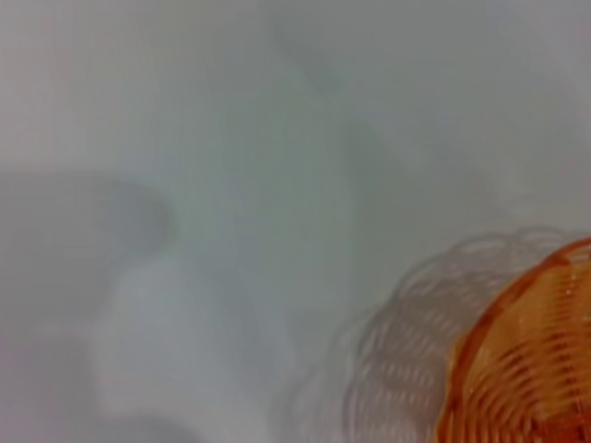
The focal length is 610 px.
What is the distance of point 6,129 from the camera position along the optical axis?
20.7cm

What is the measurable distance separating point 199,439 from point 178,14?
6.16 inches

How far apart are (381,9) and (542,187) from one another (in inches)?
4.17

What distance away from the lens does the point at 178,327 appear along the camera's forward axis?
0.21 m

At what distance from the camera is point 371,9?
0.27 metres

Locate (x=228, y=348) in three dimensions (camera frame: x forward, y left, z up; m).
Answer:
(0.215, 0.023, -0.044)

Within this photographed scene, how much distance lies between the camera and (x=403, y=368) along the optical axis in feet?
0.77

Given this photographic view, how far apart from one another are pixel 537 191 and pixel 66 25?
0.671ft

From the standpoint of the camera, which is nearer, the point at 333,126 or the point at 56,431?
the point at 56,431

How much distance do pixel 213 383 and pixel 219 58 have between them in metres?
0.12

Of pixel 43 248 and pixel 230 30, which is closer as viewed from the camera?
pixel 43 248

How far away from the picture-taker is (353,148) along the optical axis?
0.823 feet

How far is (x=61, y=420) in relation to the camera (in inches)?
7.56

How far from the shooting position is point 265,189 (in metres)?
0.23

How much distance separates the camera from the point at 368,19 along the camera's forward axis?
0.27 metres

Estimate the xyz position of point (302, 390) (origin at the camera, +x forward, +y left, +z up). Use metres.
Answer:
(0.220, -0.002, -0.060)

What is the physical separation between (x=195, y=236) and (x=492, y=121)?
5.67 inches

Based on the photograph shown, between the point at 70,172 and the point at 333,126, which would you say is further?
the point at 333,126

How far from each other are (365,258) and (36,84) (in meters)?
0.14

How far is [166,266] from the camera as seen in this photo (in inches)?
8.43

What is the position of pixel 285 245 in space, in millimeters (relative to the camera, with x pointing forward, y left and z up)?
(231, 4, -9)
